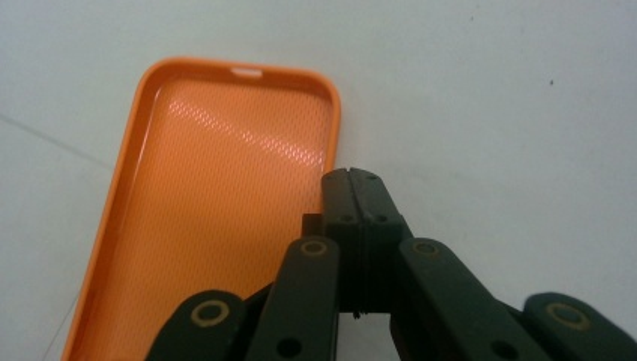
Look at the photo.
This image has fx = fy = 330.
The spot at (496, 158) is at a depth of one hundred sixteen millimetres.
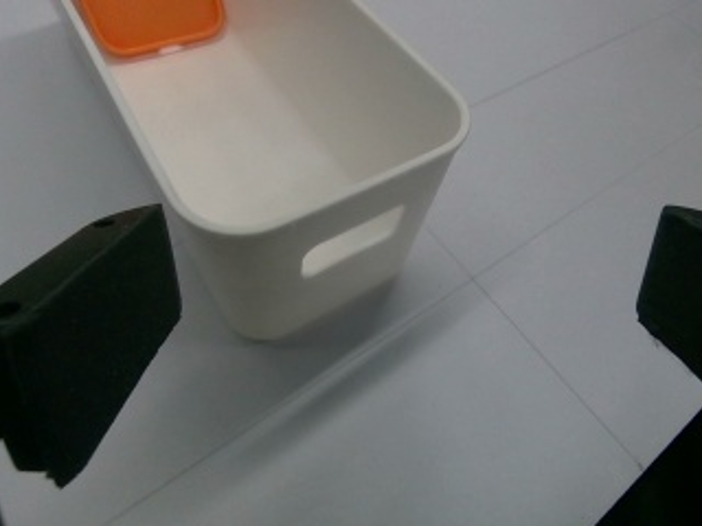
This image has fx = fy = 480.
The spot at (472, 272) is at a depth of two hundred thirty-one millimetres.
